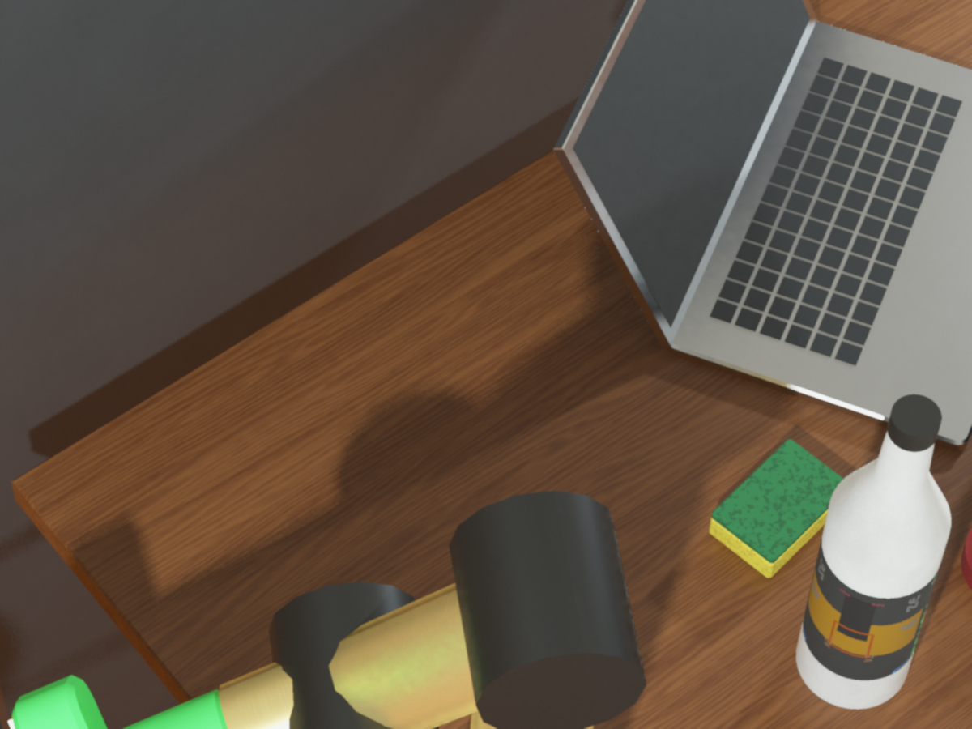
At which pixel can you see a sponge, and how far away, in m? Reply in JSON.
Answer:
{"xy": [776, 508], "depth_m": 2.009}

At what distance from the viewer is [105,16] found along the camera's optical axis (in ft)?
6.224

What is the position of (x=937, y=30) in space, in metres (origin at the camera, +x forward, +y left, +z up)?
(2.287, -0.352, 0.261)

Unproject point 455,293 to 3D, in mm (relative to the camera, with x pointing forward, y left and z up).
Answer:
(2137, 22, 52)

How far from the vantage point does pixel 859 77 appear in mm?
2242

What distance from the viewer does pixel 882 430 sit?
81.82 inches

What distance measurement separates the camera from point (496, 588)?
1495mm

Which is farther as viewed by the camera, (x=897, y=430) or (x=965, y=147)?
(x=965, y=147)

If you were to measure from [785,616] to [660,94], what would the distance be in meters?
0.380

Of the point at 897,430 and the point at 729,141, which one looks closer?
the point at 897,430

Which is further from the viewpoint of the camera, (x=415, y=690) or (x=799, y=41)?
(x=799, y=41)

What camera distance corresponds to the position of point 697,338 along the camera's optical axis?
2.104 m

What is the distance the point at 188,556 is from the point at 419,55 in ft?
1.400

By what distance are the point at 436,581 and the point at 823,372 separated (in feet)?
1.056

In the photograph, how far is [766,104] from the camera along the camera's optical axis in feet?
7.247

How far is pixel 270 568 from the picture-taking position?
78.92 inches

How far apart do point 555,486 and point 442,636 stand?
50.9cm

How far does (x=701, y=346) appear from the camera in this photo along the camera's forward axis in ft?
6.892
